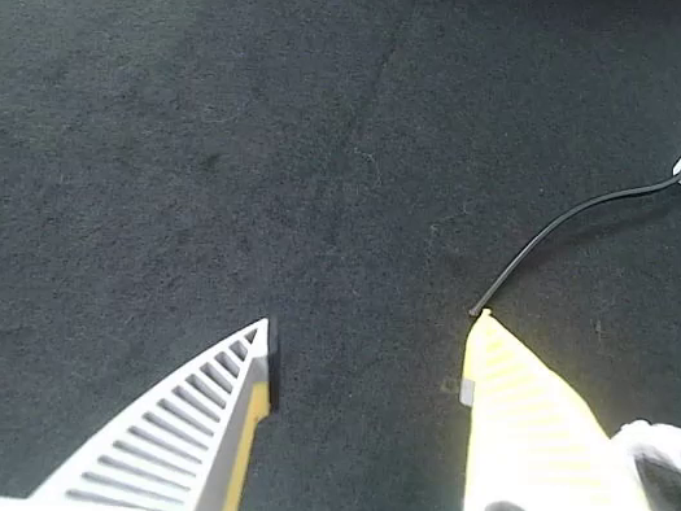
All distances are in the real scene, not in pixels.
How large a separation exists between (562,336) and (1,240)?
0.224 m

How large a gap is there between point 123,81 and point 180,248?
0.312ft

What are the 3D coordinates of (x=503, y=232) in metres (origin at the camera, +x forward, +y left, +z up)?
(0.260, -0.070, 0.010)

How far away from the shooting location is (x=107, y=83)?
0.269m

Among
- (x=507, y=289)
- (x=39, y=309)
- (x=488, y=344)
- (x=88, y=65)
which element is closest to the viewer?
(x=488, y=344)

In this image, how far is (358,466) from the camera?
8.17 inches

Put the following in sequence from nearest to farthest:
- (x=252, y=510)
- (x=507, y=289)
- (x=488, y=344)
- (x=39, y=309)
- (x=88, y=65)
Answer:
(x=488, y=344) < (x=252, y=510) < (x=39, y=309) < (x=507, y=289) < (x=88, y=65)

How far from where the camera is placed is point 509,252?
25.5 centimetres

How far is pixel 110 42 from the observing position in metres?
0.282

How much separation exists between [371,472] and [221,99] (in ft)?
0.576

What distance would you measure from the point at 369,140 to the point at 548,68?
0.365 ft

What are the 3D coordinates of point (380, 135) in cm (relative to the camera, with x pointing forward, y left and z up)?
(27.6, -1.9, 5.6)

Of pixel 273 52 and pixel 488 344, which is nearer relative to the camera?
pixel 488 344

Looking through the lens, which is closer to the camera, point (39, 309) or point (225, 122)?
point (39, 309)

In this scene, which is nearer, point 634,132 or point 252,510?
point 252,510

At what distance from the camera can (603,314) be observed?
0.248m

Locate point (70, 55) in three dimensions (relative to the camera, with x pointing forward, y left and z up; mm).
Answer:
(275, 130, 96)

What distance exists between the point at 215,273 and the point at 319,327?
47 mm

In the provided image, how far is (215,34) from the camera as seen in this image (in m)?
0.293

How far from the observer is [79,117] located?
25.8 centimetres

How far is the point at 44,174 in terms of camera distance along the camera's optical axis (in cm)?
24.3

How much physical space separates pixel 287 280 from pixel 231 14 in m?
0.155

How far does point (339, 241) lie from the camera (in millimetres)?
247
